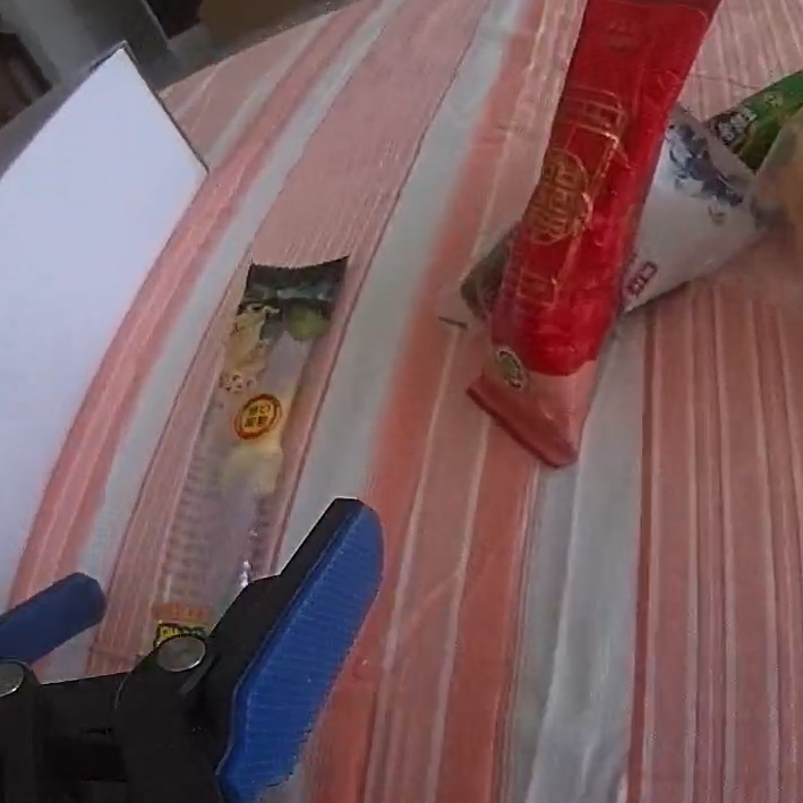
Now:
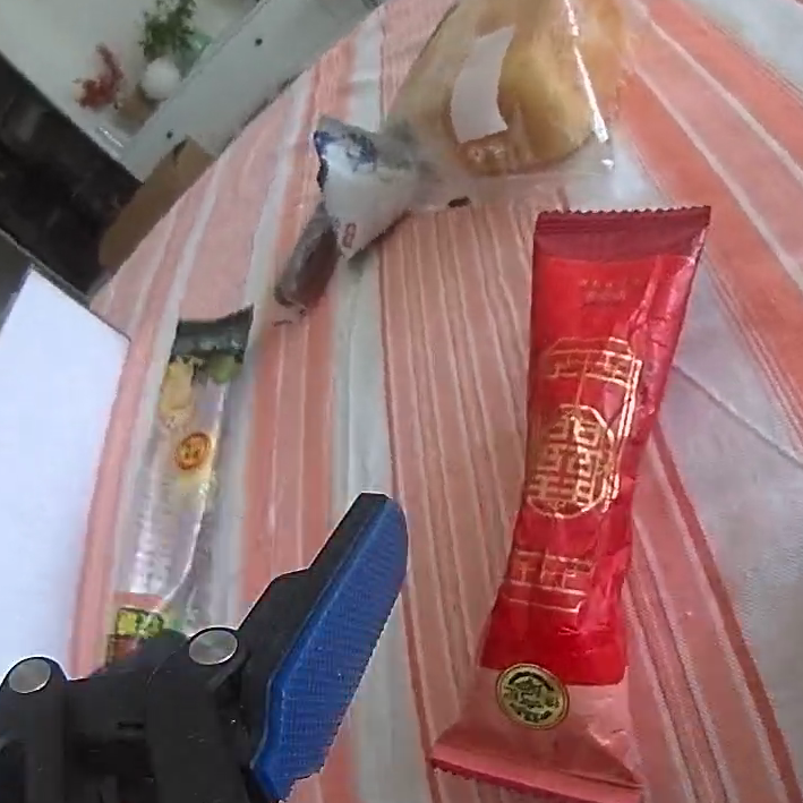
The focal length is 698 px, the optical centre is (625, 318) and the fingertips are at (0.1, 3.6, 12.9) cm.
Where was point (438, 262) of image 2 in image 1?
[758, 385]
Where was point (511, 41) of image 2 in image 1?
out of view
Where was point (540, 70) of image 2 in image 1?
out of view
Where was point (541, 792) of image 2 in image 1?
out of view
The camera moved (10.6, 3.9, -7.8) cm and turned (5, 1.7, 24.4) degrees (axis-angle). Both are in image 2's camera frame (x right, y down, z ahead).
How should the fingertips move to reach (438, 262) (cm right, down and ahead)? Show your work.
In image 1: (758, 385)
Lens distortion: small
Corrected for the turn = (758, 385) rotated by (-5, -1.7, -24.4) degrees = (767, 388)
Disparity in x = 767 − 438 = 329 px
Pixels from centre = 767 − 625 = 142 px
Depth = (focal length × move right − pixels from centre × move ahead) ÷ disparity = (698 × 10.6 − 142 × (-7.8)) ÷ 329 = (7398.8 − (-1107.6)) ÷ 329 = 8506.4 ÷ 329 = 25.9 cm
Right of the camera ≈ -7.1 cm
Down from the camera ≈ -2.1 cm
From the fingertips = (right, down, depth) − fingertips = (-7.1, -2.1, 25.9) − (0.1, 3.6, 12.9) = (-7.2, -5.7, 13.0) cm
Between the fingers? no
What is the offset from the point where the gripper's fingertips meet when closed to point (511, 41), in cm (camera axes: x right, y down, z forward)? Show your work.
In image 1: out of view, so can't triangulate
Estimated depth ≈ 21.5 cm
Right of the camera ≈ -3.7 cm
Down from the camera ≈ -9.1 cm
From the fingertips = (right, down, depth) − fingertips = (-3.7, -9.1, 21.5) − (0.1, 3.6, 12.9) = (-3.8, -12.7, 8.6) cm
Between the fingers? no
